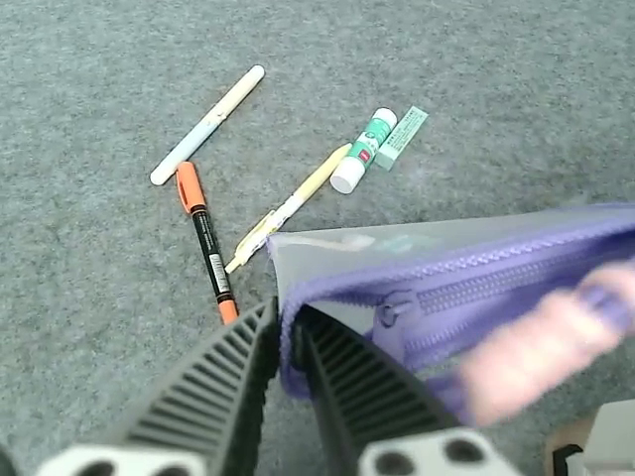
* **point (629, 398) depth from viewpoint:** 30 cm
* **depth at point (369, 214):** 34 cm
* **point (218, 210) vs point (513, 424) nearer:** point (513, 424)
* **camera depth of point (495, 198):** 36 cm
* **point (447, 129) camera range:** 39 cm
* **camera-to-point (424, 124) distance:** 39 cm
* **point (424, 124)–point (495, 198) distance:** 9 cm
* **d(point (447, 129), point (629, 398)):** 24 cm
